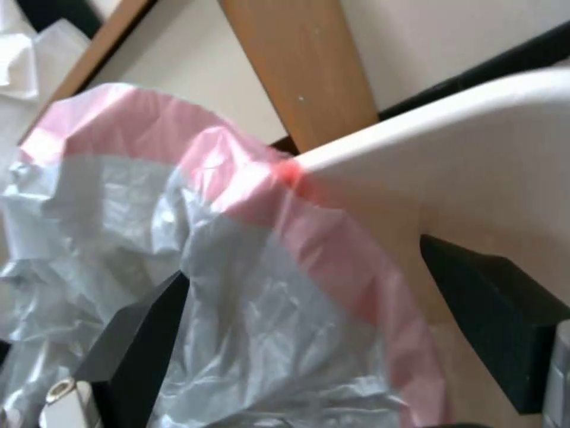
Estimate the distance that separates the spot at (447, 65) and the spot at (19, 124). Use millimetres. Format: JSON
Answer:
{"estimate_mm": 755}
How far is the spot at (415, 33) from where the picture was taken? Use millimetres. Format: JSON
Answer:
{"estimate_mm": 518}
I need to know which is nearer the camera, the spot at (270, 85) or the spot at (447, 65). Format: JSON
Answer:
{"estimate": "spot at (270, 85)"}
